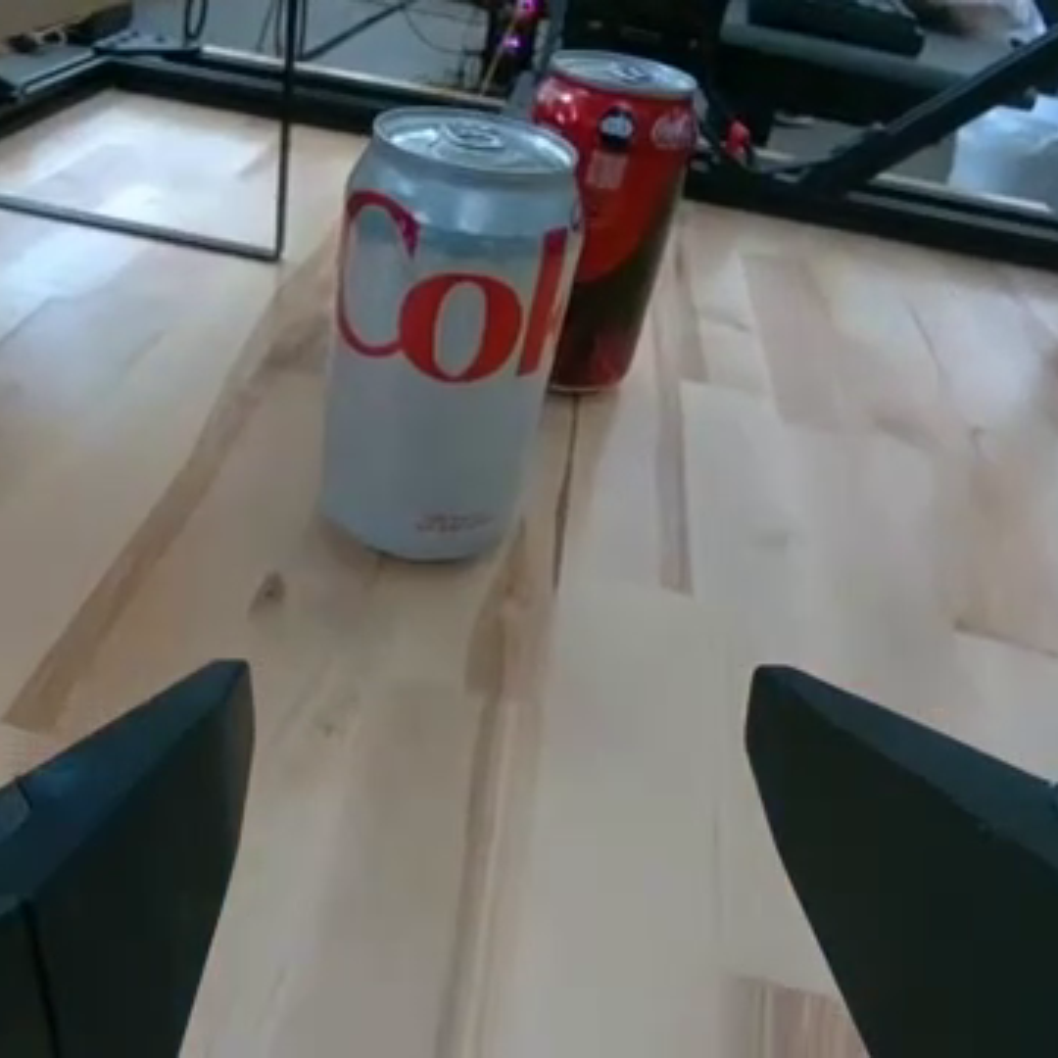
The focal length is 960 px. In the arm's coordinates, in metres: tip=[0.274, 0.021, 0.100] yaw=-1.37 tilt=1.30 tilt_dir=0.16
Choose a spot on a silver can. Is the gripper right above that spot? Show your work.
Silver can: pixel (448, 333)
Where the gripper would land: below the image
Error right in the image ~ 0.001 m
Error up in the image ~ 0.156 m
Image right, in the arm's axes = (cos(yaw), sin(yaw)) = (cos(-1.37), sin(-1.37)) = (0.199, -0.980)
Image up, in the arm's axes = (-sin(yaw), cos(yaw)) = (0.980, 0.199)
Move = error right * image right + error up * image up = 0.001 * (0.199, -0.980) + 0.156 * (0.980, 0.199) = (0.153, 0.030) m
Target = tip + move = (0.274, 0.021) + (0.153, 0.030) = (0.427, 0.051) m
Length of the move = sqrt(0.153**2 + 0.030**2) = 0.156 m
Lined up (within 0.02 m)? 0.156 >= 0.02, so no
